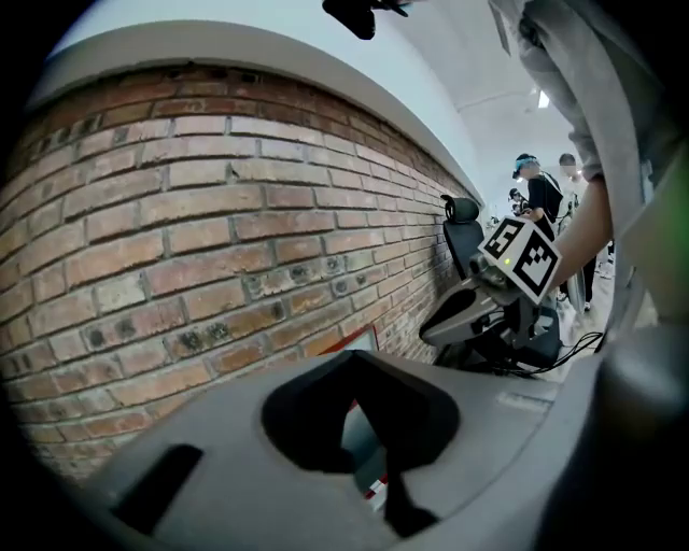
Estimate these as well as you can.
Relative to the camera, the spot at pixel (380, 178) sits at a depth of 52.8 cm.
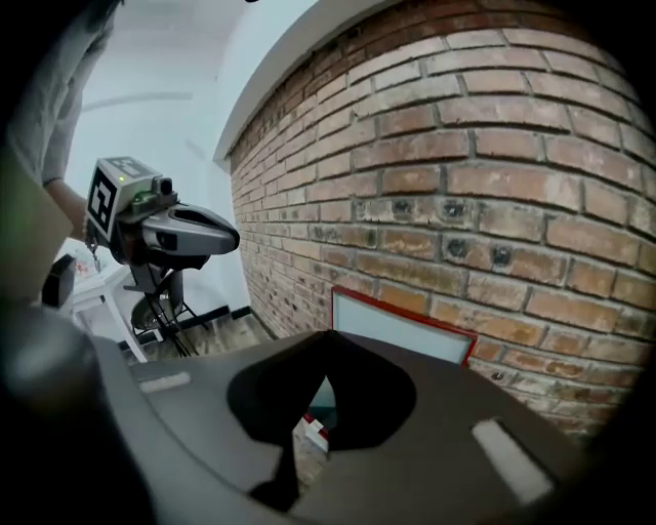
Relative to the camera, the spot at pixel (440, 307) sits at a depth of 25.8 cm.
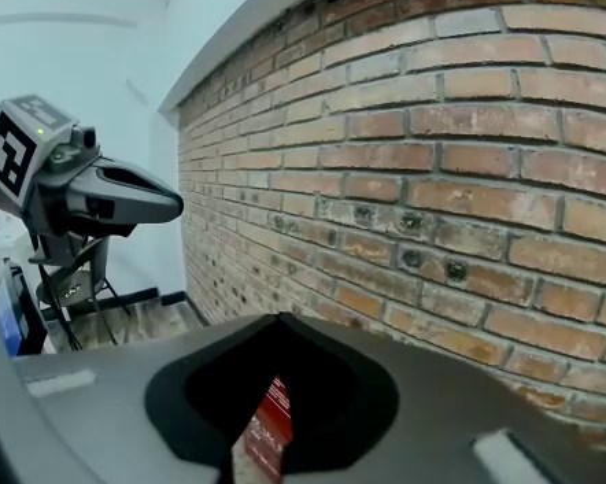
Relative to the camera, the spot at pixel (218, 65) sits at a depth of 66.5 cm.
